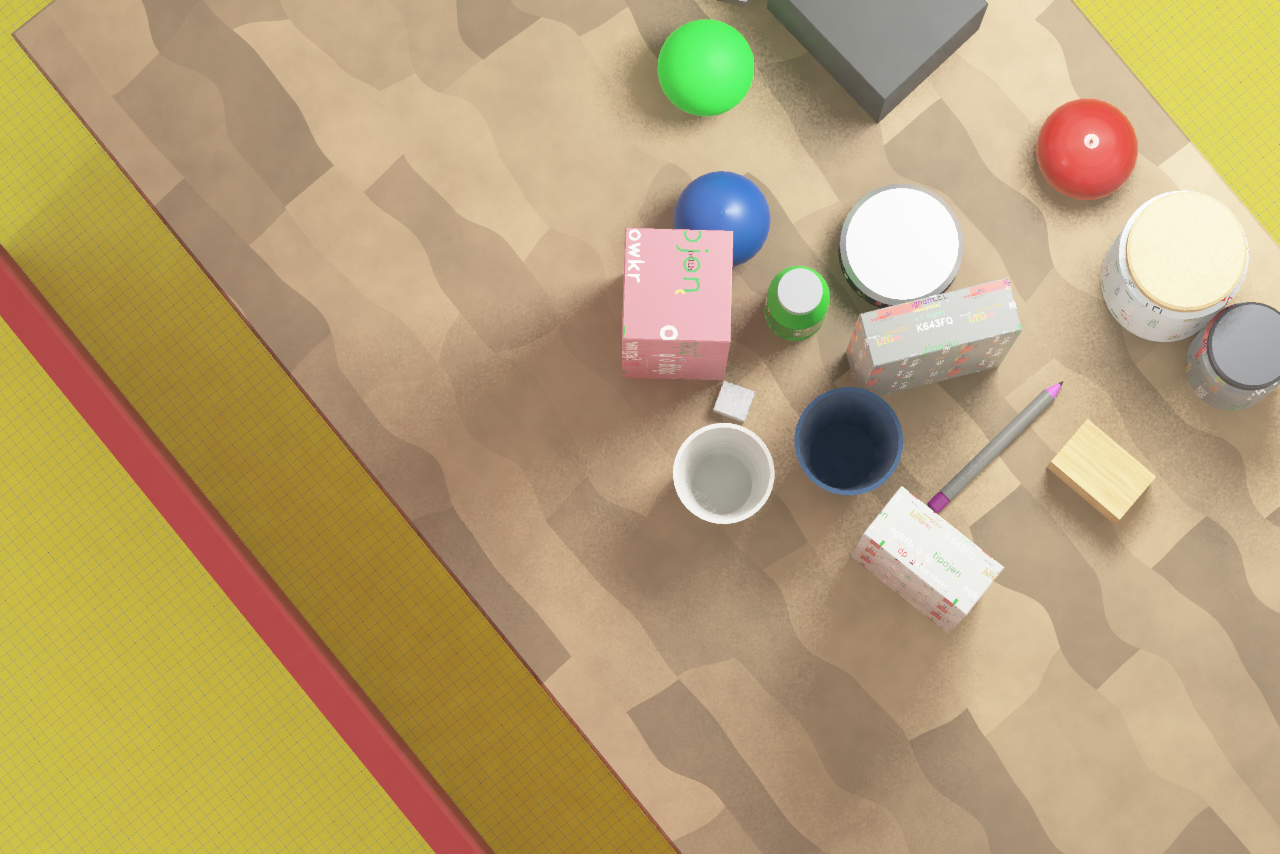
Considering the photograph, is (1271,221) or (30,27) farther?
(1271,221)

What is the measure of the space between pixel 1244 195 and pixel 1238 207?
648mm

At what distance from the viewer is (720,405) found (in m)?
3.202

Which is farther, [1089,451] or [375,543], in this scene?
[375,543]

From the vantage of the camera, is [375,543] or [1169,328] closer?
[1169,328]

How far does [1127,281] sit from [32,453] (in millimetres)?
1119

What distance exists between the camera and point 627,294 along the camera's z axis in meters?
3.015

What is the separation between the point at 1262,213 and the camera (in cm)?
386.9

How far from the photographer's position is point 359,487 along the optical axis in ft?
12.607

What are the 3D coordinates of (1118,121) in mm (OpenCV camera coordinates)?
(326, -208, 3179)

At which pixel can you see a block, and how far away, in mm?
(1101, 471), 3173 mm

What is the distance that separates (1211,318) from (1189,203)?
0.336ft

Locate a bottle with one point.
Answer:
(796, 303)

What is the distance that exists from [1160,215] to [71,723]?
1.160m

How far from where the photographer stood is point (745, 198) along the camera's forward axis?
10.394ft

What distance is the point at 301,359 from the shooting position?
3.217 meters

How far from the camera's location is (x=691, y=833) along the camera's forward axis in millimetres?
3181

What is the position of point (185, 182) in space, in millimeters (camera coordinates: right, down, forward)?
(-315, -169, 3230)

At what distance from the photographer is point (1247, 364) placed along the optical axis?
10.174 ft
